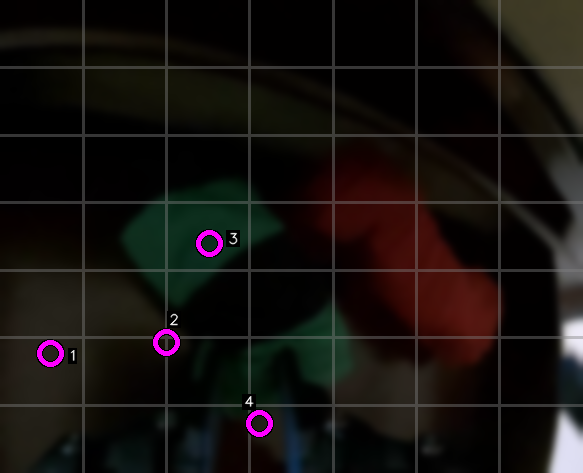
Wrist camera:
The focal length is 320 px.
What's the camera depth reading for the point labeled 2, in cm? 12.4 centimetres
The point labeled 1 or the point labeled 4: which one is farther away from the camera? The point labeled 4
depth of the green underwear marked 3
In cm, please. 12.4 centimetres
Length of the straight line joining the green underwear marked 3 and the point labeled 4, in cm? 8.7 centimetres
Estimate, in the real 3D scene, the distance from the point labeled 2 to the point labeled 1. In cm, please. 5.5 centimetres
